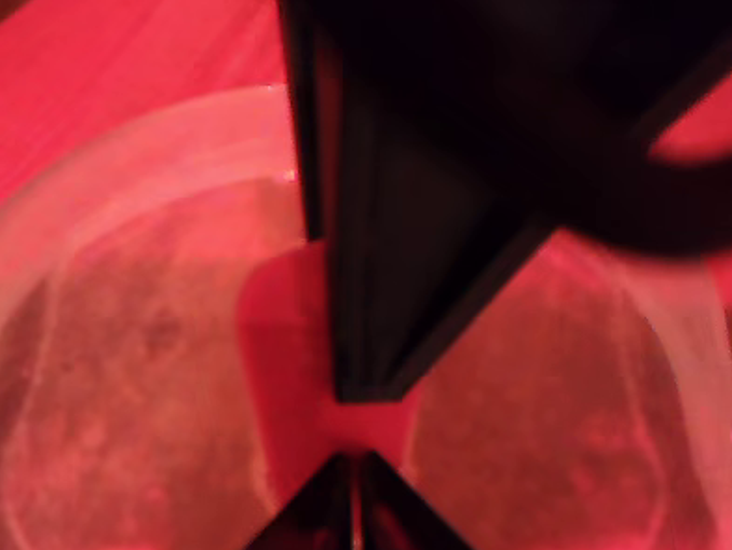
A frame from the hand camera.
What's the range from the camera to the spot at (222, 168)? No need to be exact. 24 centimeters.
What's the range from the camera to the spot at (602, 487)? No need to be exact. 19 centimeters.
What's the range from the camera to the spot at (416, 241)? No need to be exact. 11 centimeters.
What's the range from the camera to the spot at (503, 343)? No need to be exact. 21 centimeters.
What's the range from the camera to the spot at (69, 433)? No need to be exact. 19 centimeters.
